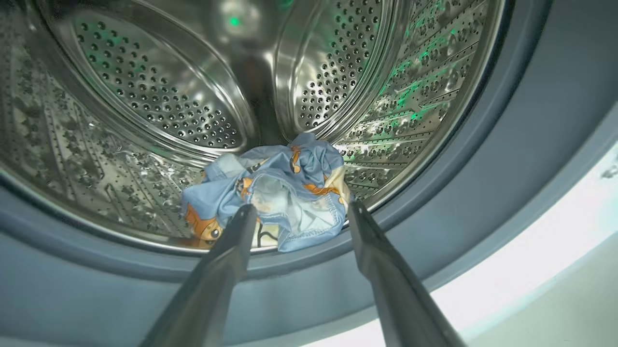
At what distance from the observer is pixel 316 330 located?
6.11 inches

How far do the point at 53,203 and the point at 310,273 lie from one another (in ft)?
0.557

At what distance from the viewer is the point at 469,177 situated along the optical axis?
5.86 inches

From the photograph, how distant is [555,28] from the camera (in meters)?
0.101

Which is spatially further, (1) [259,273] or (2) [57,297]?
(1) [259,273]

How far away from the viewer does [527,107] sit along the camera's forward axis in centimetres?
11.8

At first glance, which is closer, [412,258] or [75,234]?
[75,234]

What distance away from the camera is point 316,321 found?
0.536 ft

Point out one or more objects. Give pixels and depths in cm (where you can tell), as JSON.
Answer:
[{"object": "clothes", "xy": [274, 193], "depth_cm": 20.3}, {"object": "steel drum", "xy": [145, 97]}]

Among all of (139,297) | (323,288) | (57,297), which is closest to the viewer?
(57,297)

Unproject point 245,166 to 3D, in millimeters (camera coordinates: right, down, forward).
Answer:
(-58, 0, 217)

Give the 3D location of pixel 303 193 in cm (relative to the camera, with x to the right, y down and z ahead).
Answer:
(-0.4, 2.5, 21.4)

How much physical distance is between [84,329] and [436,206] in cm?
21.4

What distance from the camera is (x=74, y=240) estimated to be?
12.5cm

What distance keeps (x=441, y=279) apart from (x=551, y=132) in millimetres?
104

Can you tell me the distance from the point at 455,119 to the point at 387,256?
0.134 m

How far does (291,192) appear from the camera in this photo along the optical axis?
21.0 cm

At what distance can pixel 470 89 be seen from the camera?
0.149 meters
